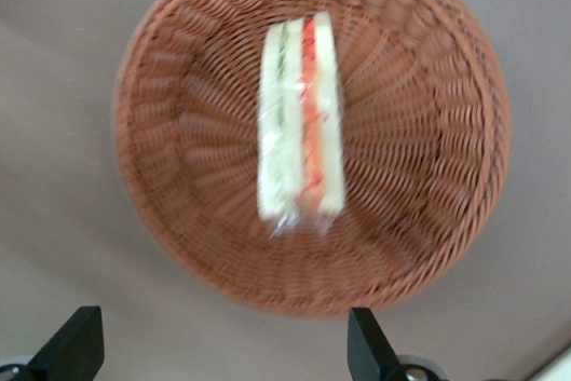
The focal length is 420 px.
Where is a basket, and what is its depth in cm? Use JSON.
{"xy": [425, 127], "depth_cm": 32.8}
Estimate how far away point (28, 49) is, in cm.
39.2
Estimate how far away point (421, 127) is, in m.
0.329
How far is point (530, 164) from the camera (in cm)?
33.6
